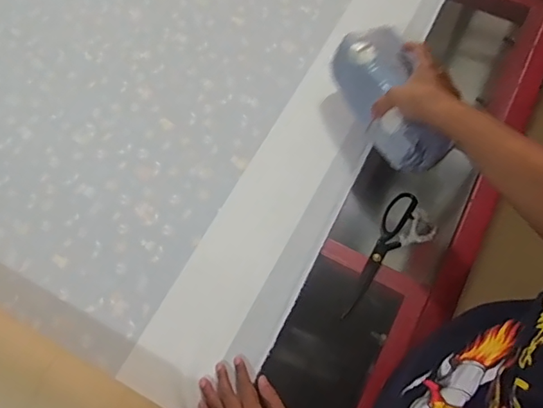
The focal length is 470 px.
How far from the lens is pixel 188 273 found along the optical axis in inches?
28.93

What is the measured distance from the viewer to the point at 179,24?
3.022 feet

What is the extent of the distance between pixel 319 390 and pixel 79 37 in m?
0.874

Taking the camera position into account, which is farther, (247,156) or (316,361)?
(316,361)

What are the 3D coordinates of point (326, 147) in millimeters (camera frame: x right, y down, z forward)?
(94, -97, 810)

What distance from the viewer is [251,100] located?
33.09 inches

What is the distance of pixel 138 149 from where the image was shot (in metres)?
0.813

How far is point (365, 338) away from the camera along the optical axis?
3.370 ft

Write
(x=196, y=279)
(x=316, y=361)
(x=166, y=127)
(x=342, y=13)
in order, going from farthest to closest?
(x=316, y=361) → (x=342, y=13) → (x=166, y=127) → (x=196, y=279)

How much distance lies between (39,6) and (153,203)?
52.3 centimetres

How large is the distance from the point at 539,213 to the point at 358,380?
63.2 cm

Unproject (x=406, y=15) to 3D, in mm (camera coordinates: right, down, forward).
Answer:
(271, -378, 946)

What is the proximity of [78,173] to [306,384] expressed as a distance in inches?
24.86

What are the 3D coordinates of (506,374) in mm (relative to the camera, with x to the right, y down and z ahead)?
(167, 122, 336)

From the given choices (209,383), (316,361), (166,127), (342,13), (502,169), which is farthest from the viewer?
(316,361)

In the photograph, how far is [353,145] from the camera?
78.6cm

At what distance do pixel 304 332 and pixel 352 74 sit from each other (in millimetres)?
562

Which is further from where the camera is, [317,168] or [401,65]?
[317,168]

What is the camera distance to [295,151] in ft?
2.635

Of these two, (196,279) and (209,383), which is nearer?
(209,383)

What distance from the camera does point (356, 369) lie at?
1.020 meters

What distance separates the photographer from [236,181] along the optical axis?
78.4 centimetres

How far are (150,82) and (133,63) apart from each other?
0.197ft
